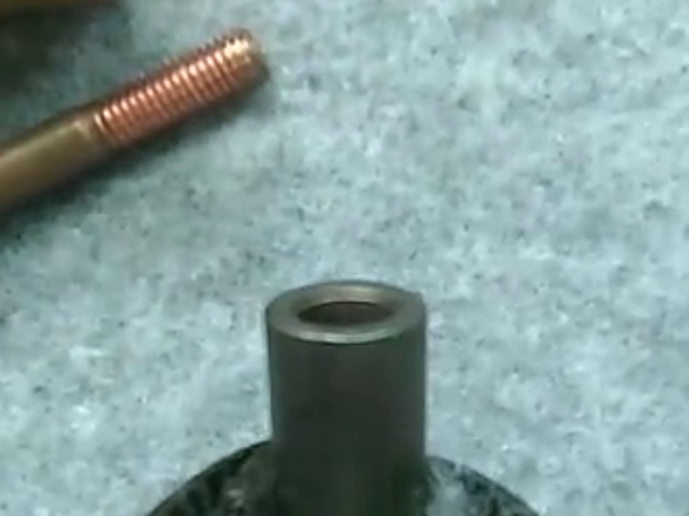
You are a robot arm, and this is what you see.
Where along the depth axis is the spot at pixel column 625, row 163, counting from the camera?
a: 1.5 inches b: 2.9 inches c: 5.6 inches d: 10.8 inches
c
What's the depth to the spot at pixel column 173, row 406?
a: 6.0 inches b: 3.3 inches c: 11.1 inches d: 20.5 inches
a
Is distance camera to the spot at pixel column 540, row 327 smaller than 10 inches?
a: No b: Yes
b
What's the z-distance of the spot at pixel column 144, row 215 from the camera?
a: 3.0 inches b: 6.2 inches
b
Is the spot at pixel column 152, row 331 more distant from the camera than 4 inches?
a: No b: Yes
b
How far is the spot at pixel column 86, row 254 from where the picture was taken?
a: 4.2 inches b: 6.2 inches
b
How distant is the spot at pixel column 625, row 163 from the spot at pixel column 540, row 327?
1.1 inches
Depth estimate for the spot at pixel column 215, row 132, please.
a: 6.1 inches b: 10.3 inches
a
